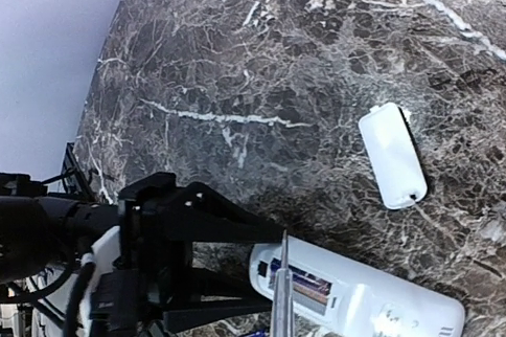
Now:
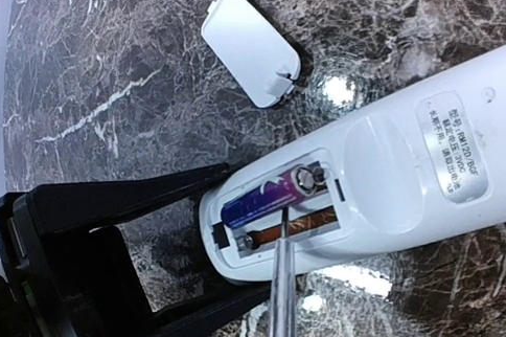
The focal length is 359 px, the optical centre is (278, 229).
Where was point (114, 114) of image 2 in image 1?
[249, 132]
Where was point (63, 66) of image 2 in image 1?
[199, 54]
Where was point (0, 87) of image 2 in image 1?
[106, 23]
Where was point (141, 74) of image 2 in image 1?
[290, 118]
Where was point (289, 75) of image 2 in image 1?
[413, 196]
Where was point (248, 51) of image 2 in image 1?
[392, 163]
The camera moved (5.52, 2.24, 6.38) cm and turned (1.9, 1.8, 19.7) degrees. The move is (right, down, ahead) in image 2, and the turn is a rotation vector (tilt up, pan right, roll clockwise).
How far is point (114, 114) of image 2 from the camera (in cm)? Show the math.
Match in image 1: (249, 132)
Lens distortion: too large to triangulate
Estimated depth ≈ 21.5 cm
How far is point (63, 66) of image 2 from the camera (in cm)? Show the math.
Match in image 1: (199, 54)
Lens distortion: too large to triangulate
Estimated depth ≈ 26.7 cm
